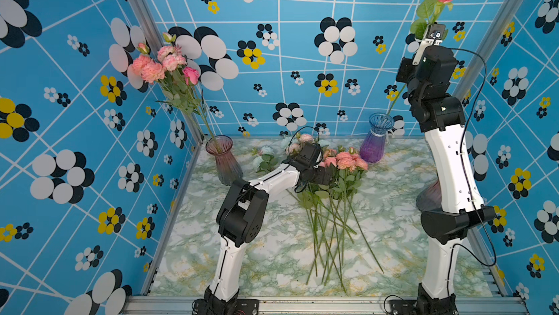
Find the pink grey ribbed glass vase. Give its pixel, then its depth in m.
(230, 173), 0.992 m
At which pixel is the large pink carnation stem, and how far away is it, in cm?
(148, 70), 74.5 cm
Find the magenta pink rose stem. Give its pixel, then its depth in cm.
(191, 75), 79.8 cm
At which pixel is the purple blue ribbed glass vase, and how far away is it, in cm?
(372, 146), 119.1 cm
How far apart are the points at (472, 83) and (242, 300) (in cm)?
116.6
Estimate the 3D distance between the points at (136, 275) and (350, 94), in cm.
107.2
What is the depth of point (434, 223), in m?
0.549
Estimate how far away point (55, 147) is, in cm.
54.6
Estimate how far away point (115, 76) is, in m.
0.720
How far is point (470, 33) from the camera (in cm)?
87.7
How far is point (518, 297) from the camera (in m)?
0.787
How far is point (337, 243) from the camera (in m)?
0.880
